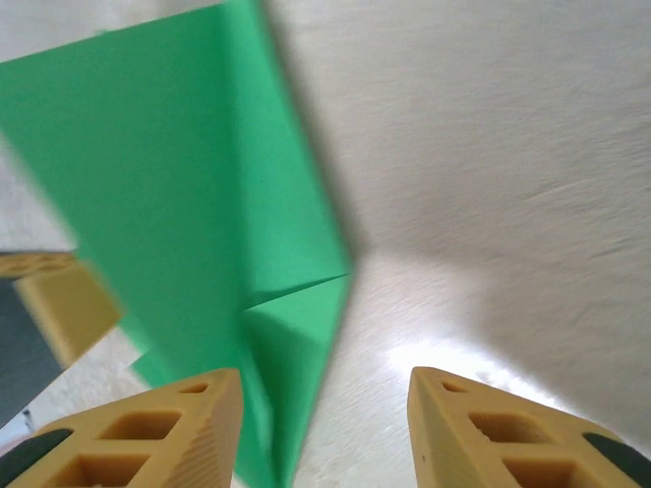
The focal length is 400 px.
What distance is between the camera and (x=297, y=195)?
128mm

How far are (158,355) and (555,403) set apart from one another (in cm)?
11.4

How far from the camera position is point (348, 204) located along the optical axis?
0.388 ft

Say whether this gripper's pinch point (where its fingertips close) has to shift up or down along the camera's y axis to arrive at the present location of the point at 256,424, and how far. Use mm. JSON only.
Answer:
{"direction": "down", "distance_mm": 39}

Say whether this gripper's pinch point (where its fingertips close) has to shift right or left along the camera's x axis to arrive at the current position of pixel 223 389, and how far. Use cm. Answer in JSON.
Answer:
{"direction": "left", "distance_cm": 2.1}

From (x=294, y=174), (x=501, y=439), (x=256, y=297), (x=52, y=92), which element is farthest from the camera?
(x=256, y=297)

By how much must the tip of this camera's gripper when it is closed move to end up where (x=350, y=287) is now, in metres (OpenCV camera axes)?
(0.008, -0.020, 0.031)

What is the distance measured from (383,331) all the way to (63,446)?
84 millimetres

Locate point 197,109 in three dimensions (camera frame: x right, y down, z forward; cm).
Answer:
(-3.9, -4.1, 12.5)

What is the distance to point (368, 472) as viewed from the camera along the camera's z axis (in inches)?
5.48

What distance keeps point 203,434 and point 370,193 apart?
0.07 metres

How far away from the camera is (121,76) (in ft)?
0.36

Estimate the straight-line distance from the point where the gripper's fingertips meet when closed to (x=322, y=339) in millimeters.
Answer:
42

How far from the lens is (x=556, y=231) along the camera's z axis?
8.4cm

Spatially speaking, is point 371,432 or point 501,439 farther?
point 371,432

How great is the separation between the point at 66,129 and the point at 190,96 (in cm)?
3.6

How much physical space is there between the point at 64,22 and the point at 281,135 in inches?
7.01

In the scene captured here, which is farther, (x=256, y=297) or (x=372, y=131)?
(x=256, y=297)

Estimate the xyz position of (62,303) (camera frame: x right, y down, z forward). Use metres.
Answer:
(-0.093, 0.022, 0.142)

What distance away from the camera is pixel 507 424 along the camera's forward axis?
7.2 cm

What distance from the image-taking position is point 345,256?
12.4cm

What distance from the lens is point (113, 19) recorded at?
0.598 ft

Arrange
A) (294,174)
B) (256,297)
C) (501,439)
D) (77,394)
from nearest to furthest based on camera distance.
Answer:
1. (501,439)
2. (294,174)
3. (256,297)
4. (77,394)

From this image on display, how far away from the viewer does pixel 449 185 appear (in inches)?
3.83

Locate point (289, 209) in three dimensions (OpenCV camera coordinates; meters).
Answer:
(-0.011, -0.010, 0.131)

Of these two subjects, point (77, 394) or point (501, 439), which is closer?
point (501, 439)
